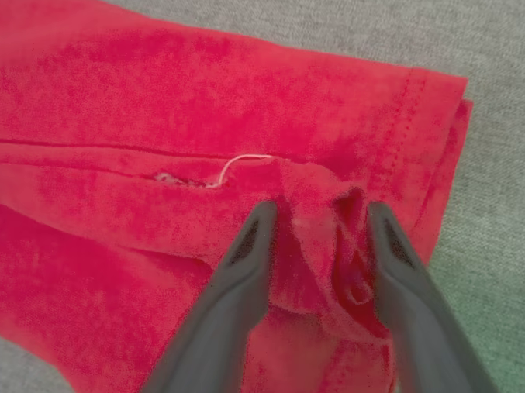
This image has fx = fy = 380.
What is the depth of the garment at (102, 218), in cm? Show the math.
Actual span ≈ 11.5 cm
Edge pixels: (66, 378), (149, 18)
Apparent span = sqrt((149 - 66)^2 + (378 - 18)^2) = 369 px
Depth = focal length * actual span / apparent span = 380 * 11.5 / 369 = 11.8 cm
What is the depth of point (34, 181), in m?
0.117
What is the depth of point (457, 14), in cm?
14.4
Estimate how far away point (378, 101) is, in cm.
11.4
